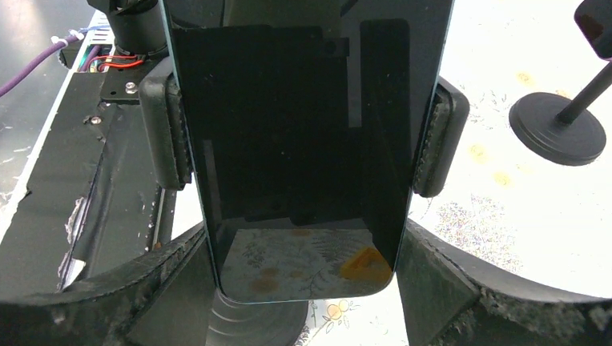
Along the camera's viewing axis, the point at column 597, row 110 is 467 mm out.
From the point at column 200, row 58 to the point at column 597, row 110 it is 573 mm.
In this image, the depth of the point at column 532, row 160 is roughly 403 mm.
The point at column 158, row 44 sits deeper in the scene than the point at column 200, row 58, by 340 mm.
